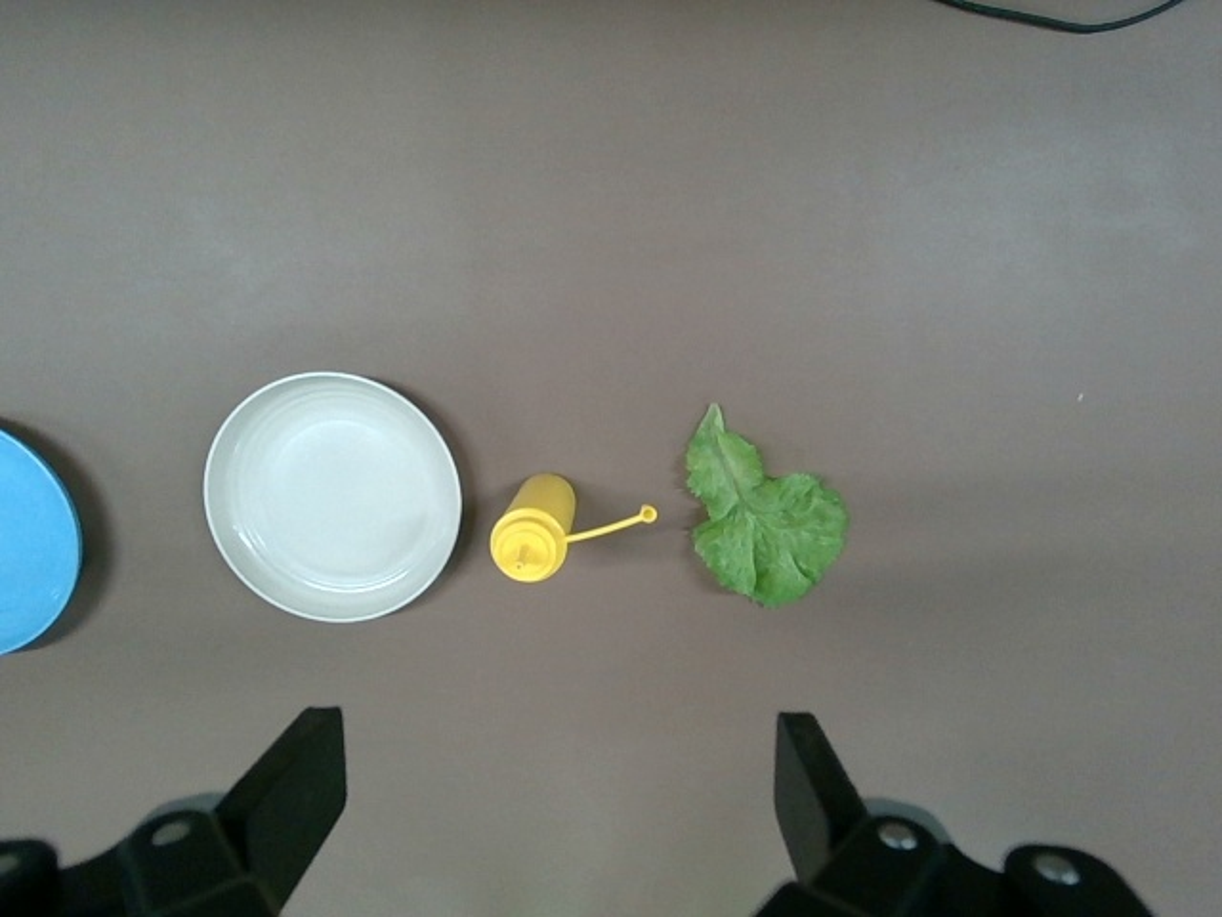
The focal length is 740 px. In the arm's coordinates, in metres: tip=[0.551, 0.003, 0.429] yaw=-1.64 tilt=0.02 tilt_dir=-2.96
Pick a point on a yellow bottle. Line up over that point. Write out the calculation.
Yellow bottle: at (531, 539)
Spot straight below the gripper: (594, 464)
Gap right in the picture: about -0.036 m
Gap up in the picture: about -0.026 m
Picture right, in the arm's axes = (cos(yaw), sin(yaw)) = (cos(-1.64), sin(-1.64)) = (-0.069, -0.998)
Picture up, in the arm's axes = (-sin(yaw), cos(yaw)) = (0.998, -0.069)
Move = gap right * picture right + gap up * picture up = -0.036 * (-0.069, -0.998) + (-0.026) * (0.998, -0.069) = (-0.023, 0.038) m
Target = tip + move = (0.551, 0.003) + (-0.023, 0.038) = (0.528, 0.041) m
Distance to move = sqrt((-0.023)^2 + 0.038^2) = 0.044 m
Lined up before the move (within 0.02 m)? 0.044 >= 0.02, so no
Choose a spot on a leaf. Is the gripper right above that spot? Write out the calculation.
Leaf: at (770, 539)
Spot straight below the gripper: (594, 464)
Gap right in the picture: about 0.139 m
Gap up in the picture: about -0.061 m
Picture right, in the arm's axes = (cos(yaw), sin(yaw)) = (cos(-1.64), sin(-1.64)) = (-0.069, -0.998)
Picture up, in the arm's axes = (-sin(yaw), cos(yaw)) = (0.998, -0.069)
Move = gap right * picture right + gap up * picture up = 0.139 * (-0.069, -0.998) + (-0.061) * (0.998, -0.069) = (-0.070, -0.135) m
Target = tip + move = (0.551, 0.003) + (-0.070, -0.135) = (0.481, -0.132) m
Distance to move = sqrt((-0.070)^2 + (-0.135)^2) = 0.152 m
Lined up (within 0.02 m)? 0.152 >= 0.02, so no
